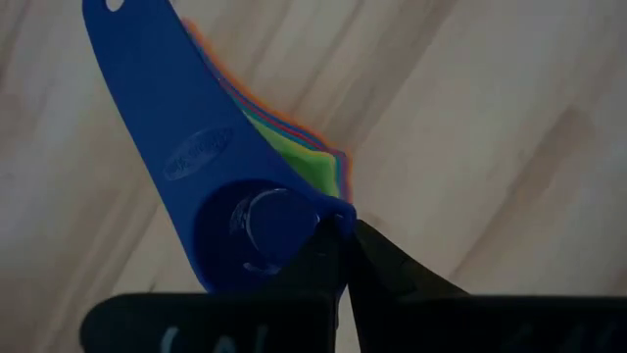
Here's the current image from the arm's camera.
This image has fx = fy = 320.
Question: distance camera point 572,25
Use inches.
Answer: 8.5 in

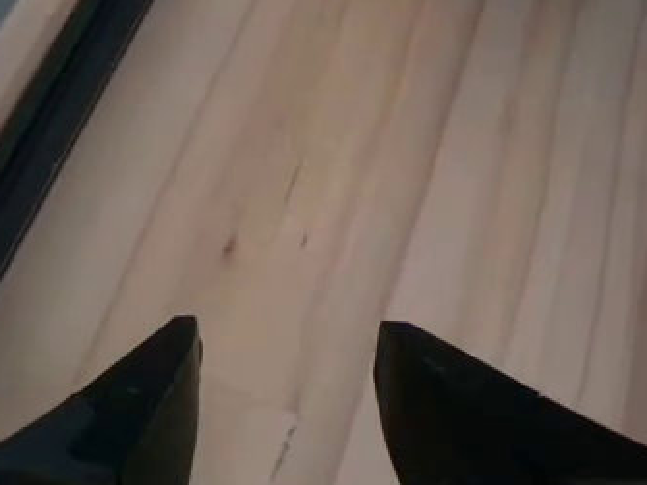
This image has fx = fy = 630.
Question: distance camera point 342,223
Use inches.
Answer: 9.6 in

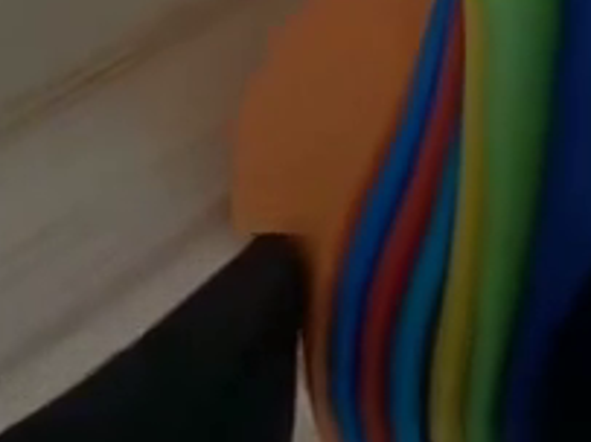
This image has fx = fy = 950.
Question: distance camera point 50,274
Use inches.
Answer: 5.6 in

